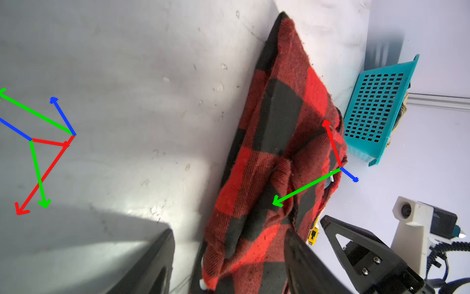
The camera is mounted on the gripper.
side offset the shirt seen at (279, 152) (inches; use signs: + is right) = +1.3
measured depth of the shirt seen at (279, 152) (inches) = 4.2
